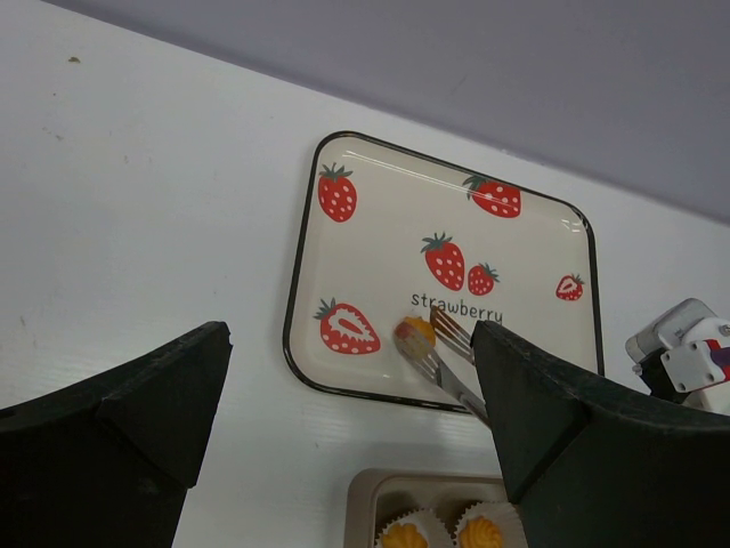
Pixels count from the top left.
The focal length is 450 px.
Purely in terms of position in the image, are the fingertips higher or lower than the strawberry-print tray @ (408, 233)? lower
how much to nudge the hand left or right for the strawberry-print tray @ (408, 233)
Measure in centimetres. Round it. 5 centimetres right
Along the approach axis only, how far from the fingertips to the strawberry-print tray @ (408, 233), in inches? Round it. 10 inches
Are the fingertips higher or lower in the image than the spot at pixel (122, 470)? higher
